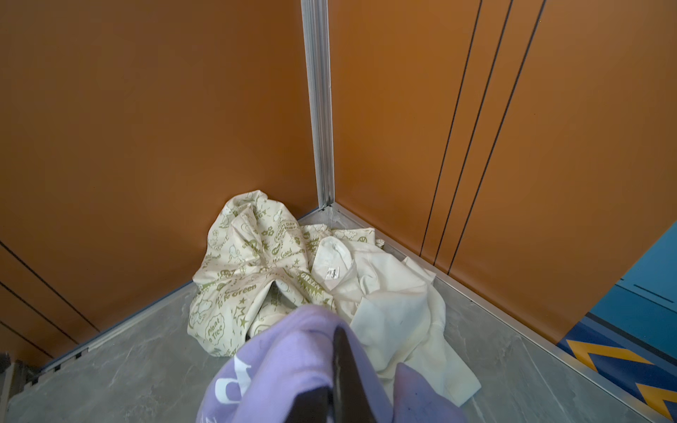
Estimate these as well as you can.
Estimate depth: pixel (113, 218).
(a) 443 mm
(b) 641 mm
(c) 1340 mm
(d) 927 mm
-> a
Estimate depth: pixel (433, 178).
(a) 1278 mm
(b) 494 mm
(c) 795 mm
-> b
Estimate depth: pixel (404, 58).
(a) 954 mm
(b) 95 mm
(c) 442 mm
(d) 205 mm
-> c
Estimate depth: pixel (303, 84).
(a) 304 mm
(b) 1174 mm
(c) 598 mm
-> c
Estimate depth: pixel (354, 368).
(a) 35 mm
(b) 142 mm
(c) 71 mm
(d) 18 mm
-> c
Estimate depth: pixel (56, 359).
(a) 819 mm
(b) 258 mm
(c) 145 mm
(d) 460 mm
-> d
